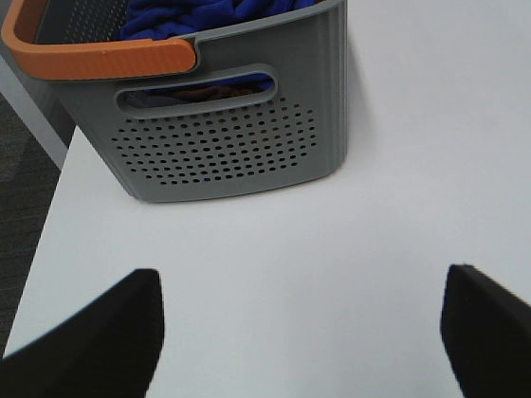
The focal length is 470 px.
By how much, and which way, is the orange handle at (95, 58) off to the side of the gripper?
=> left: 5.3 inches
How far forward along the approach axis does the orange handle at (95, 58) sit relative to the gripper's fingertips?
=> 8.7 inches
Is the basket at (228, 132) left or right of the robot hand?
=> left
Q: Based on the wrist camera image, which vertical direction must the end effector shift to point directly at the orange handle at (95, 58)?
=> up
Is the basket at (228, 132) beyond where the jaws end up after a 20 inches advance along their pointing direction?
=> no
